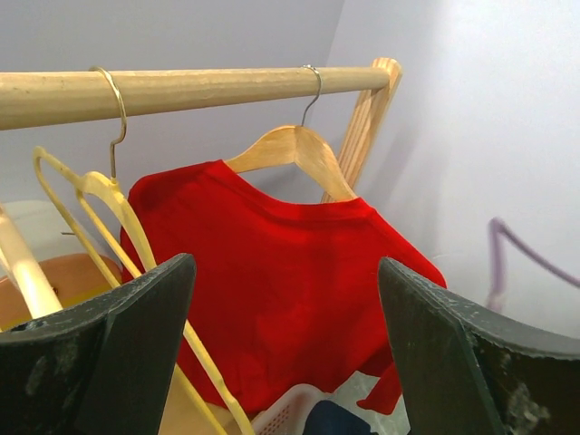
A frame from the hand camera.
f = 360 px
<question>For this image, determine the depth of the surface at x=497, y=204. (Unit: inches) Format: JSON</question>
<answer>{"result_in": 28.3}</answer>
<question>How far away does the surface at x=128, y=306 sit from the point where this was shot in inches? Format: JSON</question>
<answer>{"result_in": 3.5}</answer>
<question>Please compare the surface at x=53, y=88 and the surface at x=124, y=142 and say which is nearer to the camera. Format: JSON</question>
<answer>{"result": "surface at x=53, y=88"}</answer>
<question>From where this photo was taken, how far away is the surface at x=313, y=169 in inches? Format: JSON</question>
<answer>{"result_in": 16.1}</answer>
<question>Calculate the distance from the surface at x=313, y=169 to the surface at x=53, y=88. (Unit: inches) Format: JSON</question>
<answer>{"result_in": 10.6}</answer>
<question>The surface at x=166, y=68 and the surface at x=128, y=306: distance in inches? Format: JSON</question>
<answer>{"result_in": 24.9}</answer>
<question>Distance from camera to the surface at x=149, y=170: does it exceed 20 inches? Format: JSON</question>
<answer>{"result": true}</answer>
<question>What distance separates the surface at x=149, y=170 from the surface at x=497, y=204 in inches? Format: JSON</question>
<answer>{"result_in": 28.1}</answer>
